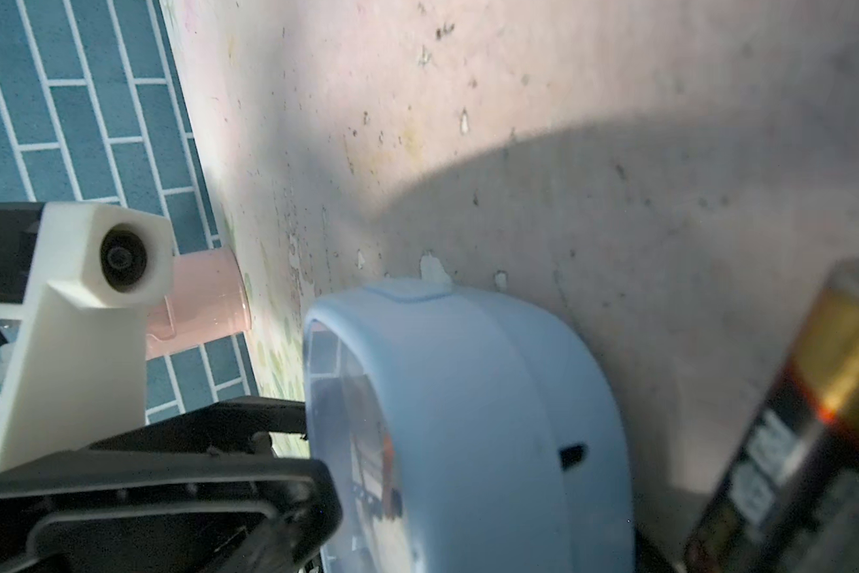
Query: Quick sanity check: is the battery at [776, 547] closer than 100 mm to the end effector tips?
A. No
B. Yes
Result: B. Yes
